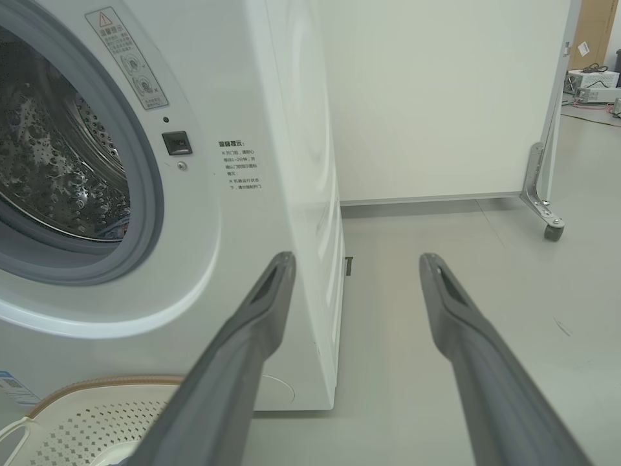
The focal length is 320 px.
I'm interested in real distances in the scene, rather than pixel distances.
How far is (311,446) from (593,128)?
2.03 metres

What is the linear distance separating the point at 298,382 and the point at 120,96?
0.40 m

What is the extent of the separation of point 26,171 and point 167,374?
40.6 centimetres

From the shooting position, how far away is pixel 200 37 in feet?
0.77

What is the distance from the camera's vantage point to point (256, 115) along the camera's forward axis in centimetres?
26.1

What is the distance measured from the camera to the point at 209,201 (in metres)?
0.32

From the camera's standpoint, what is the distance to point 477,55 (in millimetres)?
732

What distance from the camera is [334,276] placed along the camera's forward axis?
58.8 cm

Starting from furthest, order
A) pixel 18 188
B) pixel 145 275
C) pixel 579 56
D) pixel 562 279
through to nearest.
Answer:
pixel 579 56 > pixel 562 279 > pixel 18 188 > pixel 145 275

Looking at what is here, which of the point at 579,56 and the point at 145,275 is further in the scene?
the point at 579,56

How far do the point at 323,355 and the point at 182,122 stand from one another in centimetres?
33.5

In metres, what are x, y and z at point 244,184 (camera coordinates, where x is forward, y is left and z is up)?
(0.294, 0.059, 0.044)

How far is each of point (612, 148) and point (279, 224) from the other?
1729mm

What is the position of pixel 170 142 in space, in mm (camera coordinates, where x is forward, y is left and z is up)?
(299, 125, 81)

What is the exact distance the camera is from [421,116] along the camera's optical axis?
820mm

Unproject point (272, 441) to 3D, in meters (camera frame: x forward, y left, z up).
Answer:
(0.505, 0.060, -0.324)

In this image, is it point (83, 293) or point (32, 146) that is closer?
point (83, 293)

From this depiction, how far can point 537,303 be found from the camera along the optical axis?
25.22 inches

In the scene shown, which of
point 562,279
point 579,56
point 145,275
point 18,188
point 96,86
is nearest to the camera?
point 96,86

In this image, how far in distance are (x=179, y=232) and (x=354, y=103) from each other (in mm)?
628

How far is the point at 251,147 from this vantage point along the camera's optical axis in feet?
0.90

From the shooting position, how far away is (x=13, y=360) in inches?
19.75

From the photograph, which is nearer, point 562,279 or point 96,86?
point 96,86
